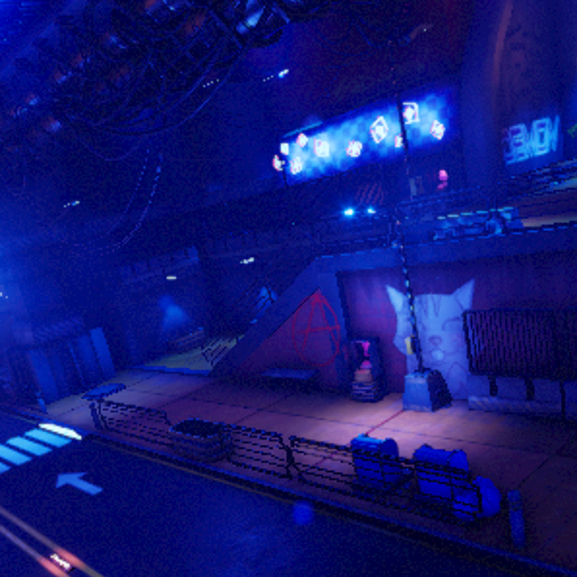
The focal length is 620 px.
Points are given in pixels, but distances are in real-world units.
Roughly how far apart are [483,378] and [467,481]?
609 centimetres

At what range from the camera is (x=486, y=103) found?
29.1 m

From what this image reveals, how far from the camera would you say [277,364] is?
934 inches

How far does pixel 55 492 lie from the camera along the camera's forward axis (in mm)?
18033

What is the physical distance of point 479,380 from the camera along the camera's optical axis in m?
17.4

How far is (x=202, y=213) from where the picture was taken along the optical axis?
35439mm

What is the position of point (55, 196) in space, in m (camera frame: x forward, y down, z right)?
(29.59, -4.23, -11.18)

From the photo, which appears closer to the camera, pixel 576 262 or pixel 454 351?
pixel 576 262

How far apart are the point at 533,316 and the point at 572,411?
2.51 m

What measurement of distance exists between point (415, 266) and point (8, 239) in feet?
61.9

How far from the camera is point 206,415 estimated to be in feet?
72.2

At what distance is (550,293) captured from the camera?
16.2 meters

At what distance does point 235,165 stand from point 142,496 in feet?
80.1

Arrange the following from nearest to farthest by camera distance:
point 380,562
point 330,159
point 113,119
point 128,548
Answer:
point 380,562
point 128,548
point 113,119
point 330,159

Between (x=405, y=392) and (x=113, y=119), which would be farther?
(x=113, y=119)

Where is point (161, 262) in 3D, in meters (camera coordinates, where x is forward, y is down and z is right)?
(33.95, -1.26, -7.02)

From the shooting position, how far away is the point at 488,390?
1727 centimetres

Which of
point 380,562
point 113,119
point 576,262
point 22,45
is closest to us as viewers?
point 380,562

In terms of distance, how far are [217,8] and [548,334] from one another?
36.1 ft

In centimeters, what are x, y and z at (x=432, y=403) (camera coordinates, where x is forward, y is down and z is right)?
(1804, 341, 409)

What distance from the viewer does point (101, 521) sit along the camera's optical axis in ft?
50.6

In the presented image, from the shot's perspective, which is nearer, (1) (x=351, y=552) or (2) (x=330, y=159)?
(1) (x=351, y=552)

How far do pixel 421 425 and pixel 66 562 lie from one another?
10.1 m
